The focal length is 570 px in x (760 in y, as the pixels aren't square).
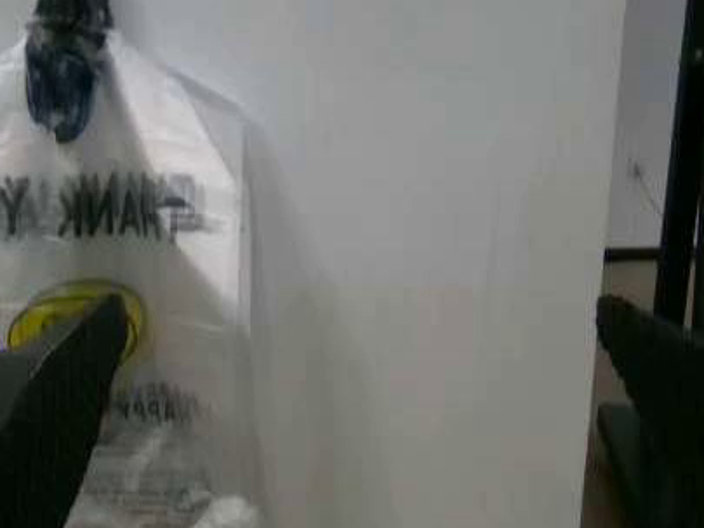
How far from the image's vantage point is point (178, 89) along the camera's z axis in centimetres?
48.2

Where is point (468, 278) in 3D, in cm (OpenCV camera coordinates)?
(11.5, 1.2, 57.9)

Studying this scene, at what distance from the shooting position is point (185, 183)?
1.549 ft

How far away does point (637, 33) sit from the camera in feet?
7.897

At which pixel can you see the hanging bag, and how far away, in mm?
(141, 254), 488 mm

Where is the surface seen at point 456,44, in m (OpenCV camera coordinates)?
(0.097, -0.154, 0.548)

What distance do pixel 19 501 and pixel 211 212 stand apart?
40.7 cm

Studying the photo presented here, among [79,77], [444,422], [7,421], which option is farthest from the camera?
[444,422]

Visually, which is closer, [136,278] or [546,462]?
[136,278]

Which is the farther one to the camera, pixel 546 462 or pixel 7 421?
pixel 546 462

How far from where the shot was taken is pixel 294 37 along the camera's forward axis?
0.523 m

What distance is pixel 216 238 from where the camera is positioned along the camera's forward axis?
471 mm

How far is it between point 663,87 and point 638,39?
0.709ft

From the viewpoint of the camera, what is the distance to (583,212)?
591 millimetres

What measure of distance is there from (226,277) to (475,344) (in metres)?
0.267

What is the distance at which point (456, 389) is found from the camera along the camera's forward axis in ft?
1.945

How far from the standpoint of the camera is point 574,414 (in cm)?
61.9

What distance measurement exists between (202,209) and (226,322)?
75 mm
